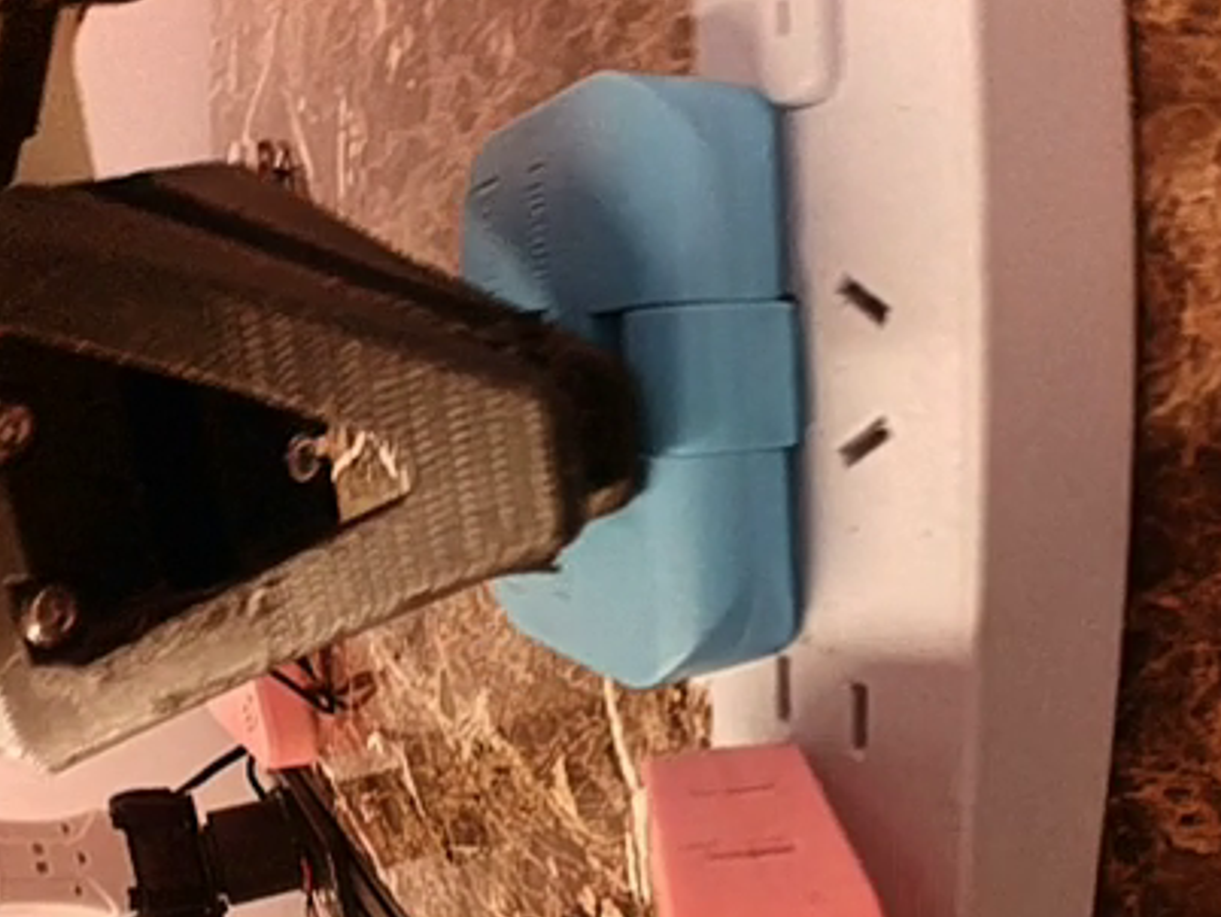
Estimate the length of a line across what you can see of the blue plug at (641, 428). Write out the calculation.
Physical size ≈ 6.3 cm
Opposite edges: (612, 73), (663, 681)
Apparent size = √((663 − 612)² + (681 − 73)²) = 610 px
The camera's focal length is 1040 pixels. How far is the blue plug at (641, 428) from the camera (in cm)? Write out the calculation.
Depth = focal length × physical size ÷ apparent size = 1040 × 6.3 ÷ 610 = 10.7 cm
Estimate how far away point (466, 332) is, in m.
0.088
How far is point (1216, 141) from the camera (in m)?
0.088
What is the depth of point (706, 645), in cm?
10.5
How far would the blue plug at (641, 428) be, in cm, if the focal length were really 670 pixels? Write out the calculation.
Depth = focal length × physical size ÷ apparent size = 670 × 6.3 ÷ 610 = 6.9 cm
